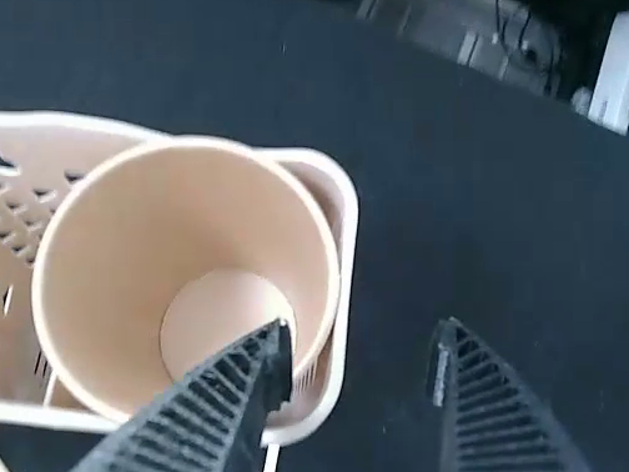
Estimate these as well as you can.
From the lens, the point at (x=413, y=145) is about 33.6 centimeters away.
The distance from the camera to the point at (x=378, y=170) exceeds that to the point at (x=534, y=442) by 23.8 centimeters.
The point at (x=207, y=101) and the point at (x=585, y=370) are 25.9 centimeters apart.
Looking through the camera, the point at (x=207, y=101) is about 32.9 centimeters away.
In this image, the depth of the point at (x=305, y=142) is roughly 32.8 centimeters.
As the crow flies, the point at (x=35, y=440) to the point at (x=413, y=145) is 25.3 centimeters.
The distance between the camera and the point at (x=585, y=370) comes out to 30.6 centimeters.
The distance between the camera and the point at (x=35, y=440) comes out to 27.4 centimeters.
